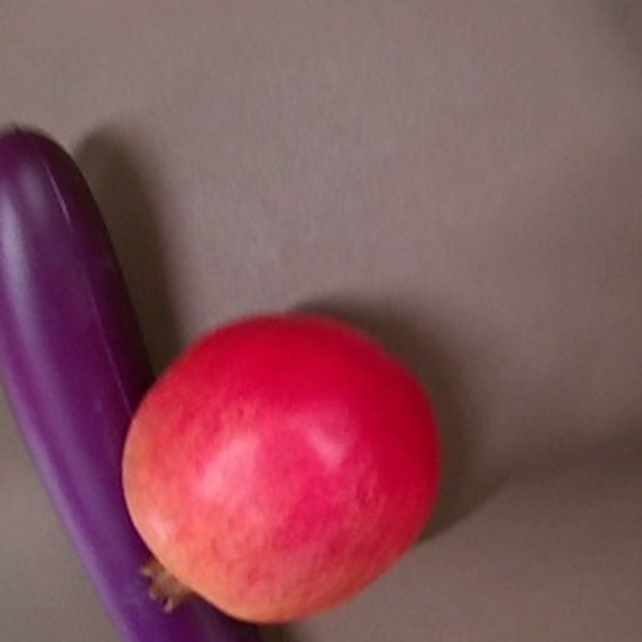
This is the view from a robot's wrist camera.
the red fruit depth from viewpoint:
202 millimeters
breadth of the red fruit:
76 millimeters
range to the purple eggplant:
233 millimeters
